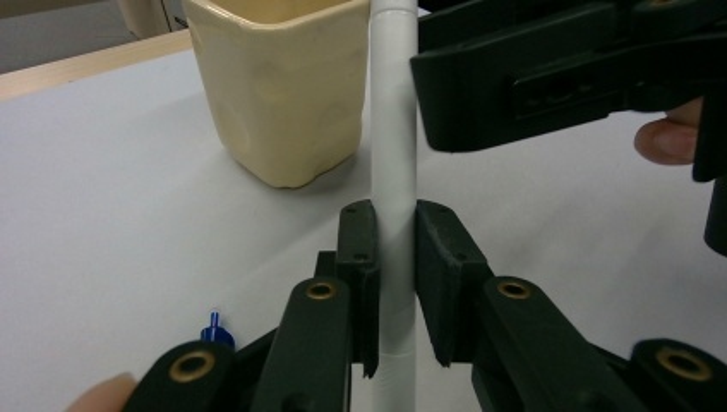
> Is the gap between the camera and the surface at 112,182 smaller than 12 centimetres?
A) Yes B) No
B
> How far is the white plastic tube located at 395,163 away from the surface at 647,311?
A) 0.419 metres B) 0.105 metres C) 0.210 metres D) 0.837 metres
C
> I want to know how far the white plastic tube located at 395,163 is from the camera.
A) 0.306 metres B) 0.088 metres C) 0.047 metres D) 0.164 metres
B
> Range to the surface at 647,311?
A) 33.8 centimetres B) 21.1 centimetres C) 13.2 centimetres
B
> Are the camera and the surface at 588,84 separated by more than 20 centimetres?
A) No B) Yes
A
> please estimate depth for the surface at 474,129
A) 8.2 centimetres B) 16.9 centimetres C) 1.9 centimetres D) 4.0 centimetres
A
